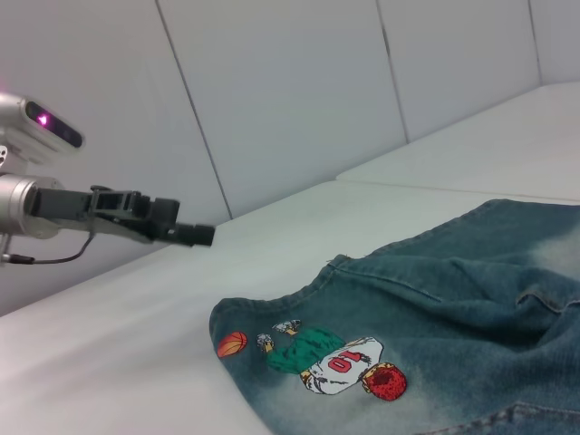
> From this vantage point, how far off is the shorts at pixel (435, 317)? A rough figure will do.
approximately 39 cm
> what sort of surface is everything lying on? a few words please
a plain white tabletop
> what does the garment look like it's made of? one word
denim
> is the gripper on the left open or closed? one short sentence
it's hard to tell from this side-on view.
